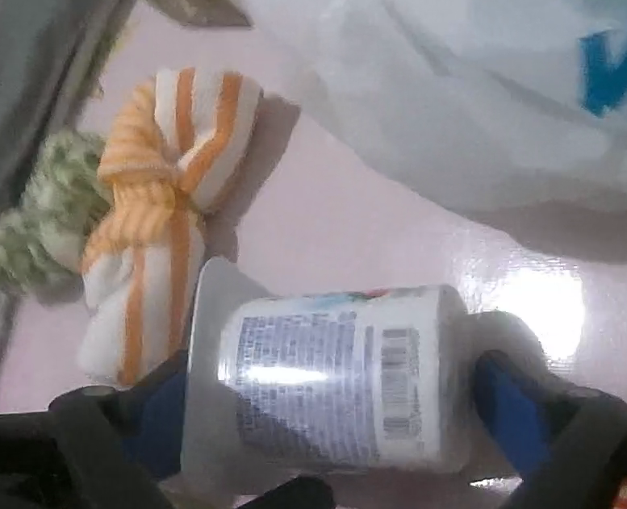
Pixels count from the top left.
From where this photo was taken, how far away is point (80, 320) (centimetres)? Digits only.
24.3
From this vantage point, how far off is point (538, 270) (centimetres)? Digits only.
14.6
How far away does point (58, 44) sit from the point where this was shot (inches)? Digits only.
12.1
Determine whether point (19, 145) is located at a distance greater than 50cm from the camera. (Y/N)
N
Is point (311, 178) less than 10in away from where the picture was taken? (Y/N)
Y
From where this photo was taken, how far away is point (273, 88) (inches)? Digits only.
9.0
